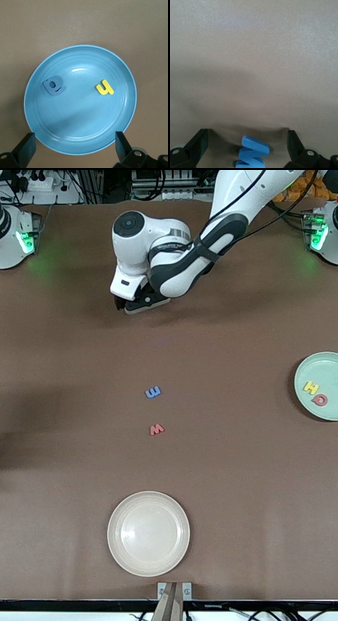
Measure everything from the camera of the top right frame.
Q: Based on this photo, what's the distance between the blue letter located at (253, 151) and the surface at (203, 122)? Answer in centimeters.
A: 6.0 centimetres.
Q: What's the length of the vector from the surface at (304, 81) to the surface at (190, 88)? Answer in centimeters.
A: 11.4 centimetres.
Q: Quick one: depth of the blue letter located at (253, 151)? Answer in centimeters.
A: 13.4 centimetres.
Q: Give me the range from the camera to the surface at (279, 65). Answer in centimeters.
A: 13.1 centimetres.
